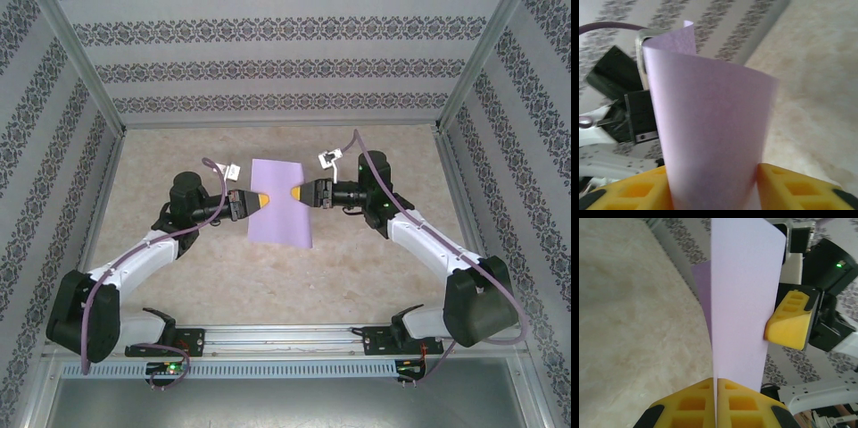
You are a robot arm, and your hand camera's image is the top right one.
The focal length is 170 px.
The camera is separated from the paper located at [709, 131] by 6.8cm.
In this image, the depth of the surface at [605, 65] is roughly 22.7cm.
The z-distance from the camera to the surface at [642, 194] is 7.2cm.
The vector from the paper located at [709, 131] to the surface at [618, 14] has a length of 68.1cm.
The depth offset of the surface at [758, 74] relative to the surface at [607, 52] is -15.7cm.
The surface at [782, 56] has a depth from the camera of 52.8cm.
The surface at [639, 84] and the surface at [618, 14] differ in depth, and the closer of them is the surface at [639, 84].
